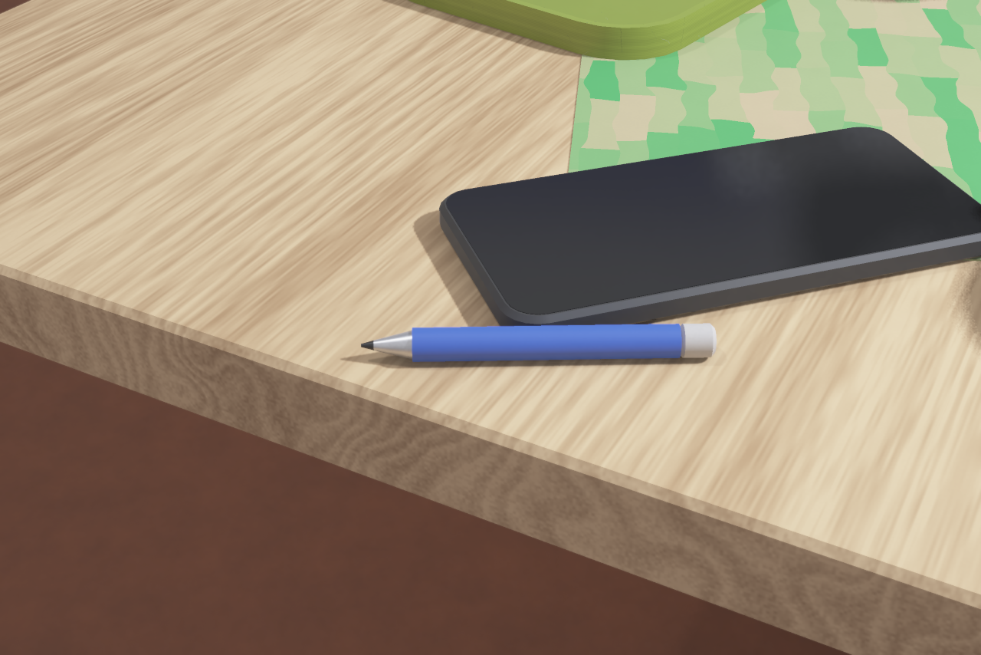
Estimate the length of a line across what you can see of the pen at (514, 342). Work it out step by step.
Real size: about 8.9 cm
Opposite edges: (361, 345), (716, 340)
Size in the image = sqrt((716 - 361)^2 + (345 - 340)^2) = 355 px
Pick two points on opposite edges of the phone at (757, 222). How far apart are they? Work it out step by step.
Real size: about 15.2 cm
Opposite edges: (466, 269), (962, 190)
Size in the image = sqrt((962 - 466)^2 + (269 - 190)^2) = 502 px
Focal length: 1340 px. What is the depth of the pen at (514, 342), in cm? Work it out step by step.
Depth = focal length * real size / size in the image = 1340 * 8.9 / 355 = 33.6 cm
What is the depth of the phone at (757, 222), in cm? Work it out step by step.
Depth = focal length * real size / size in the image = 1340 * 15.2 / 502 = 40.6 cm
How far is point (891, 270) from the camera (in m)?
0.371
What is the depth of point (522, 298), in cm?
34.9
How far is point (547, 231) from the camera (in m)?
0.377
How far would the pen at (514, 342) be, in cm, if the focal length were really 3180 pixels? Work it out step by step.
Depth = focal length * real size / size in the image = 3180 * 8.9 / 355 = 79.7 cm
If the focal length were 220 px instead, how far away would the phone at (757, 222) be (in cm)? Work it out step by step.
Depth = focal length * real size / size in the image = 220 * 15.2 / 502 = 6.7 cm
